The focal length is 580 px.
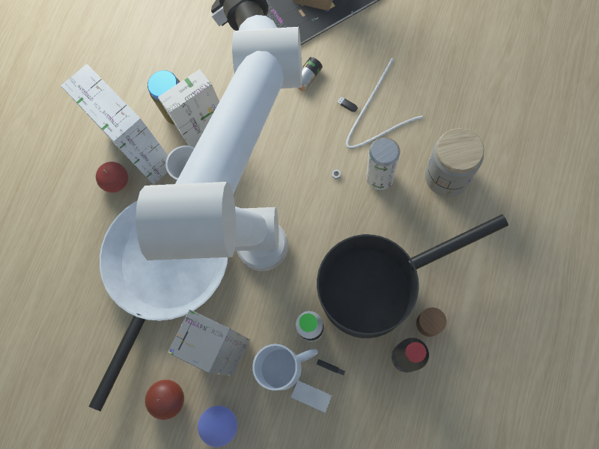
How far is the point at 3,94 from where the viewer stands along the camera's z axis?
1.233 m

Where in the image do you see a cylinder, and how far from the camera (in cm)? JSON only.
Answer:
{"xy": [431, 322], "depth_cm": 99.3}

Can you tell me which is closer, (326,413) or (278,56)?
(278,56)

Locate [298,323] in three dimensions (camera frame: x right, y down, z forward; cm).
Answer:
(-0.2, 16.6, 97.5)

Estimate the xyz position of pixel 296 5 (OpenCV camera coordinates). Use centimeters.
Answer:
(-0.6, -46.2, 122.8)

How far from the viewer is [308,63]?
1164 millimetres

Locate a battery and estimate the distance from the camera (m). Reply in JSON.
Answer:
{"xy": [310, 72], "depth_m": 1.159}

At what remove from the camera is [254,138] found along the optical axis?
2.043 feet

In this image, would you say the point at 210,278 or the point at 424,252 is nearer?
the point at 424,252

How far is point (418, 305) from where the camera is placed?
1048mm

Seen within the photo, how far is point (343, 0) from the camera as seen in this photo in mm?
1223

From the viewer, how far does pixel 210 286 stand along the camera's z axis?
3.521 ft

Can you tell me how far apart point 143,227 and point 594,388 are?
840mm

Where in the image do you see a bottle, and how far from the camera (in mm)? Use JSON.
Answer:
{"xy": [410, 355], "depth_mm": 879}

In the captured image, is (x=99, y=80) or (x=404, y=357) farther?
(x=99, y=80)

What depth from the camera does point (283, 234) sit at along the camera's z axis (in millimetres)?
1067

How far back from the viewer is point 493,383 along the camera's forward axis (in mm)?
1003

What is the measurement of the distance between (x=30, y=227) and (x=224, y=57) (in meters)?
0.521

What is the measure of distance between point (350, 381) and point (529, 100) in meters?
0.645

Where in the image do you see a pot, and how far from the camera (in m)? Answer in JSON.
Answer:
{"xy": [380, 279], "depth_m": 1.062}

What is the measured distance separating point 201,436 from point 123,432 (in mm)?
161
